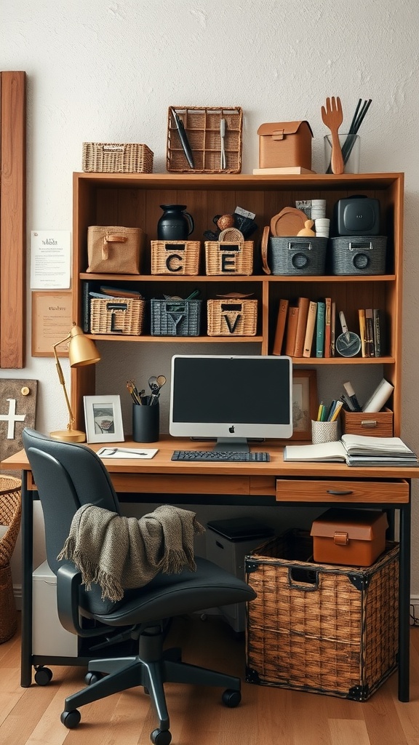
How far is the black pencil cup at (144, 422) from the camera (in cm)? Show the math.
Endpoints: (145, 404), (145, 443)
Actual span ≈ 16.0 cm
Span in the image = 443 - 404 = 39 px
Focal length ≈ 720 px
Distance = focal length · actual span / span in the image = 720 · 16.0 / 39 = 295.4 cm
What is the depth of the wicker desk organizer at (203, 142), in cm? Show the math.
Endpoints: (166, 139), (242, 139)
Actual span ≈ 31.1 cm
Span in the image = 242 - 166 = 76 px
Distance = focal length · actual span / span in the image = 720 · 31.1 / 76 = 294.6 cm
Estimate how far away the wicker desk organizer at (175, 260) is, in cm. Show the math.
Endpoints: (150, 258), (200, 258)
Actual span ≈ 19.9 cm
Span in the image = 200 - 150 = 50 px
Distance = focal length · actual span / span in the image = 720 · 19.9 / 50 = 286.6 cm
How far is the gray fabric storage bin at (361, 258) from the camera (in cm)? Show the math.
Endpoints: (329, 256), (386, 256)
Actual span ≈ 22.1 cm
Span in the image = 386 - 329 = 57 px
Distance = focal length · actual span / span in the image = 720 · 22.1 / 57 = 279.2 cm
